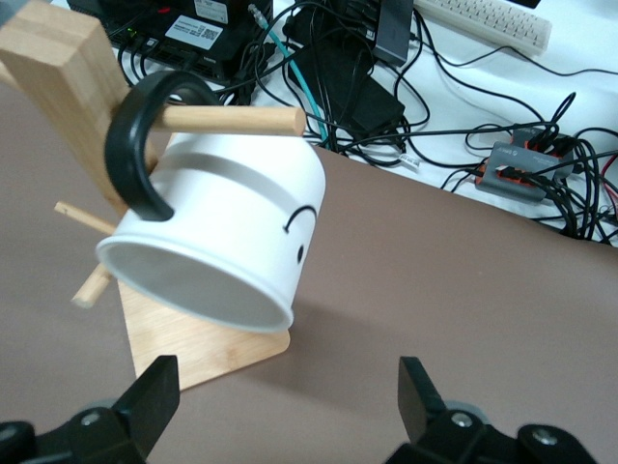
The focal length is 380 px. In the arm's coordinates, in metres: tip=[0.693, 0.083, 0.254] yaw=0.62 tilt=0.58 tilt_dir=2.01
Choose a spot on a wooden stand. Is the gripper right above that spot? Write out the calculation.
Wooden stand: pixel (56, 57)
Spot straight below the gripper: (276, 407)
Offset right in the image ≈ -0.080 m
Offset up in the image ≈ 0.086 m
Image right, in the arm's axes = (cos(yaw), sin(yaw)) = (cos(0.62), sin(0.62)) = (0.814, 0.581)
Image up, in the arm's axes = (-sin(yaw), cos(yaw)) = (-0.581, 0.814)
Move = offset right · image right + offset up · image up = -0.080 · (0.814, 0.581) + 0.086 · (-0.581, 0.814) = (-0.115, 0.024) m
New position = tip + move = (0.693, 0.083) + (-0.115, 0.024) = (0.578, 0.107) m
Length of the move = √((-0.115)² + 0.024²) = 0.117 m
Lined up (within 0.02 m)? 0.117 ≥ 0.02, so no
